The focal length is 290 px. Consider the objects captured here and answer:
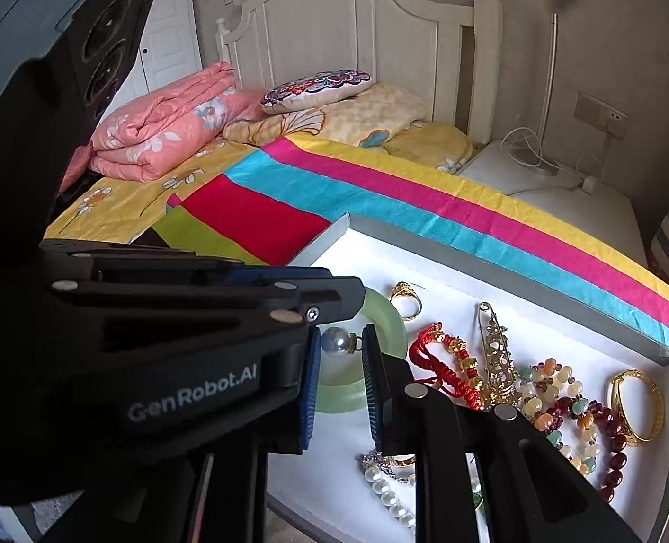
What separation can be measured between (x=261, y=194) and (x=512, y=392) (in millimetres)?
285

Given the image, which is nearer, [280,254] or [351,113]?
[280,254]

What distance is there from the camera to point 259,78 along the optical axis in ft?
4.176

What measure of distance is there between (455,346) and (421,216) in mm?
136

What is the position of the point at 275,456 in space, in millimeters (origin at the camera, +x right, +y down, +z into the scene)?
(-30, 93, 123)

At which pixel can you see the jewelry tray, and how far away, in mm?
(499, 280), 163 mm

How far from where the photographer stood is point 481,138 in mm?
777

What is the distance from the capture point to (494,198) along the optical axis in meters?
0.266

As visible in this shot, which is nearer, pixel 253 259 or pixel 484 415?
pixel 484 415

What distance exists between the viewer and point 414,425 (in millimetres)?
68

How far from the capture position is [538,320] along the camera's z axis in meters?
0.156

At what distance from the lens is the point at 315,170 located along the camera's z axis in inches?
12.85

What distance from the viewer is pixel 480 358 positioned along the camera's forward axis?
0.487 ft

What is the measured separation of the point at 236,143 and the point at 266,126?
0.495ft

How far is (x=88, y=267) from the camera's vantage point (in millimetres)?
71

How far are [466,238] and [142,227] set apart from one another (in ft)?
2.262

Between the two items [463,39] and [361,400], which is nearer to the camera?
[361,400]

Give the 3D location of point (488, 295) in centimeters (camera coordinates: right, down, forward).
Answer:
(10.0, 1.6, 17.1)
